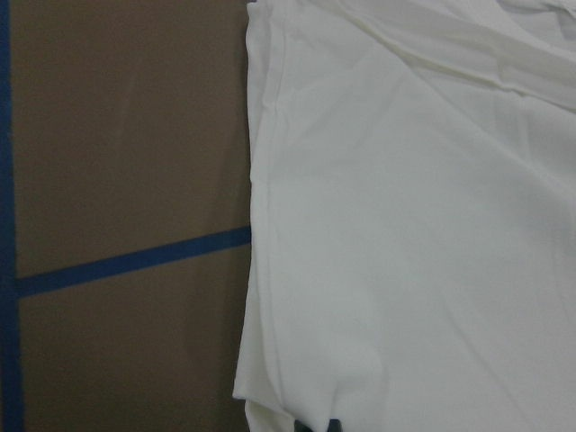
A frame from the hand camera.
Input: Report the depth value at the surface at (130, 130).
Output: The depth is 9.7 in.
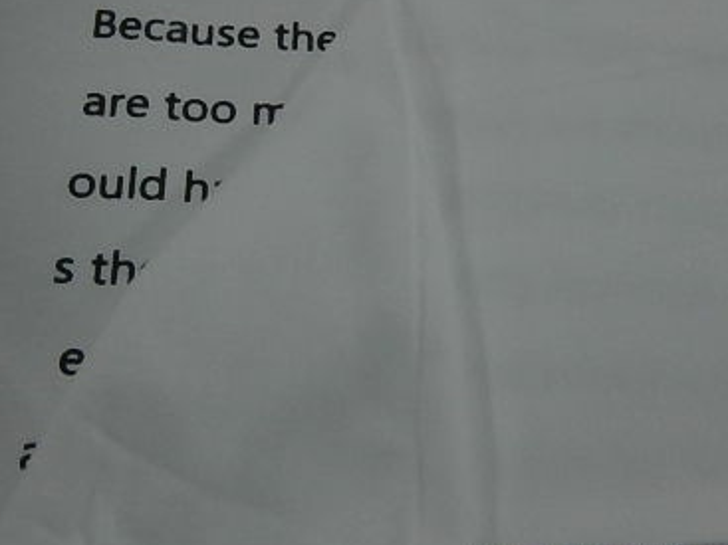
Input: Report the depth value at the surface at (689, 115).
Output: The depth is 10.4 in.
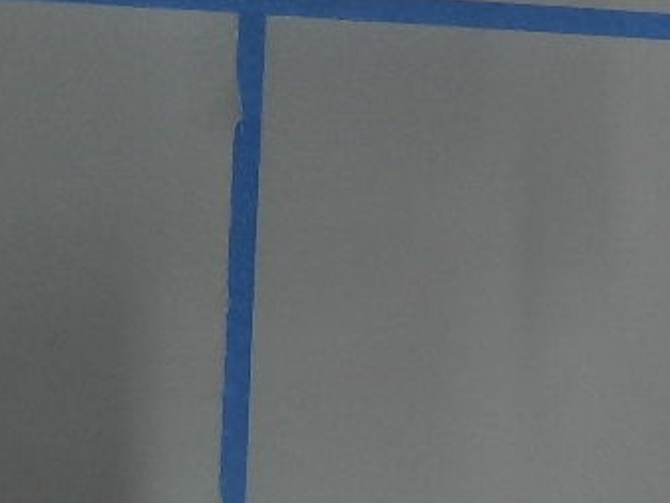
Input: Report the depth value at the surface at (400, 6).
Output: The depth is 13.6 in.
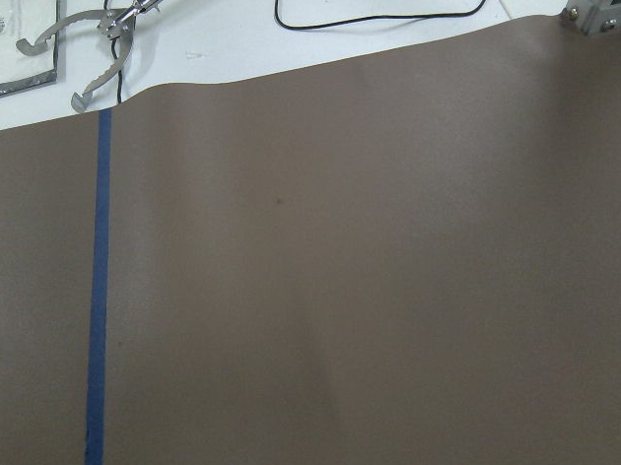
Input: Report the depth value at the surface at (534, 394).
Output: The depth is 9.3 in.
